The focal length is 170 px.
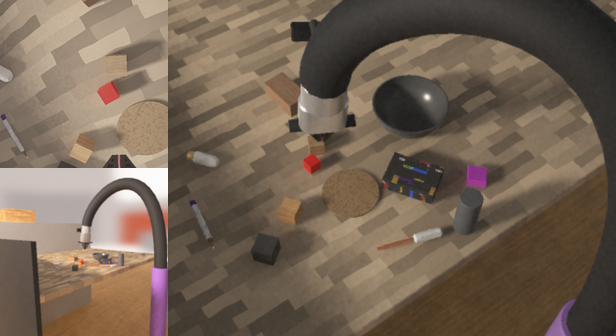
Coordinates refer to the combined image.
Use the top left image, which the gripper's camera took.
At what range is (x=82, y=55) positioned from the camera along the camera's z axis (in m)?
0.235

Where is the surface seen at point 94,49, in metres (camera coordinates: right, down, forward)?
(0.013, -0.048, 0.229)

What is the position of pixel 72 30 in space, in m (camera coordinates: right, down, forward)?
(-0.017, -0.075, 0.230)

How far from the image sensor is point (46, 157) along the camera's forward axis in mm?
298

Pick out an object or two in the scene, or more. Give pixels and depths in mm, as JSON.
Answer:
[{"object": "block", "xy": [116, 65], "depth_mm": 202}, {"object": "coaster", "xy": [146, 127], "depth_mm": 234}, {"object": "cube", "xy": [108, 92], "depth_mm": 217}]

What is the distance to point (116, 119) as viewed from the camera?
24.6 centimetres

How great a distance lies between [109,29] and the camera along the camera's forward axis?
21.8 cm

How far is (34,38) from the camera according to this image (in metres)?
0.246

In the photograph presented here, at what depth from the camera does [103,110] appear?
24.7 centimetres

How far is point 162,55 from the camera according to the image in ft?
0.683

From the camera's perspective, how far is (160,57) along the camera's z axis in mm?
210
